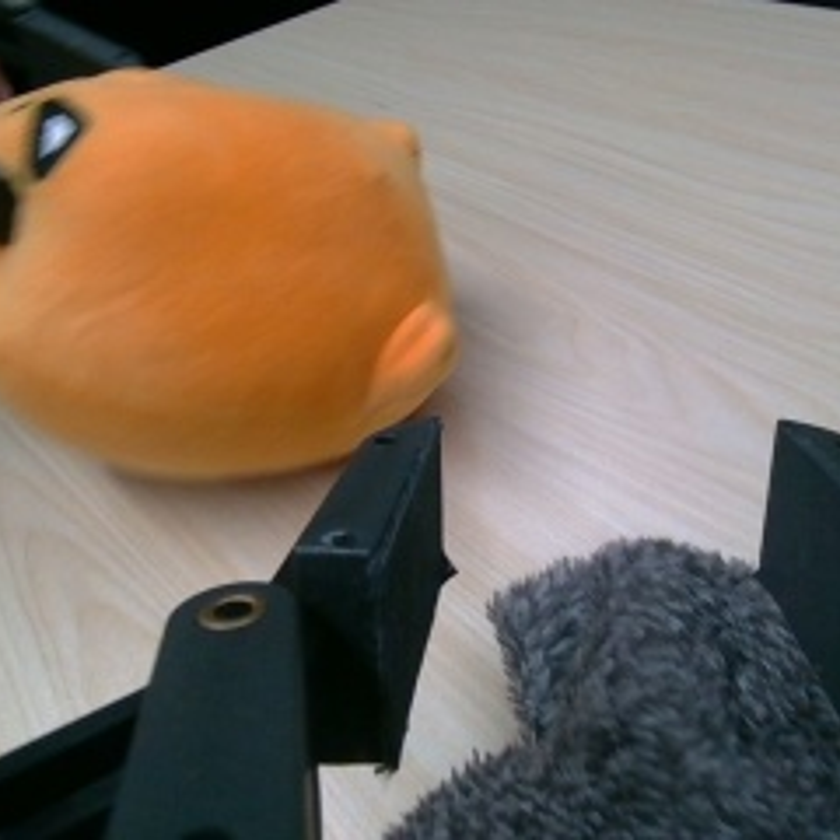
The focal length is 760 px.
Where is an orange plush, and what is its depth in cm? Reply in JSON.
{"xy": [204, 320], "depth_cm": 19.5}
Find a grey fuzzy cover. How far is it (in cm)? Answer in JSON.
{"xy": [684, 743], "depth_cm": 12.5}
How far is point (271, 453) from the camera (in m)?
0.21
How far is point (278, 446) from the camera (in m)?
0.21
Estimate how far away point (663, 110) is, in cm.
41.2
